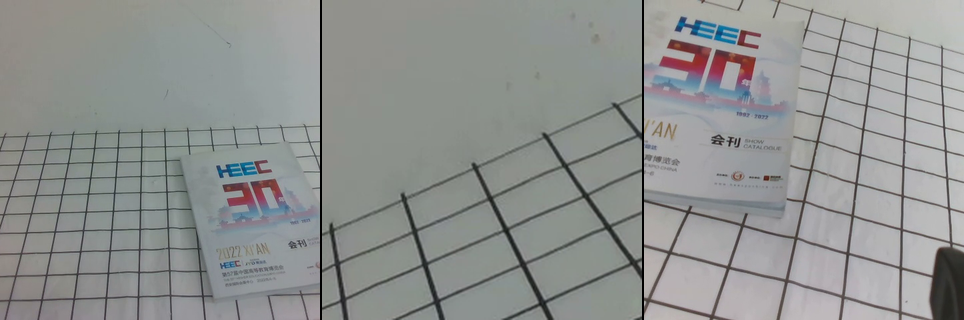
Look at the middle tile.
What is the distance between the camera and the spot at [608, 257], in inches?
about 18.8in
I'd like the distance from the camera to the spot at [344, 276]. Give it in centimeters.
about 55.9cm
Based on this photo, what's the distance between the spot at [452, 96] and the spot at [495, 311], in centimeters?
about 18.0cm
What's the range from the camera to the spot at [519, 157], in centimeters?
about 61.1cm
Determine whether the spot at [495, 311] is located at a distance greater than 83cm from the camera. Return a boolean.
false
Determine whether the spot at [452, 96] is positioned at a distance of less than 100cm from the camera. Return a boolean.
true
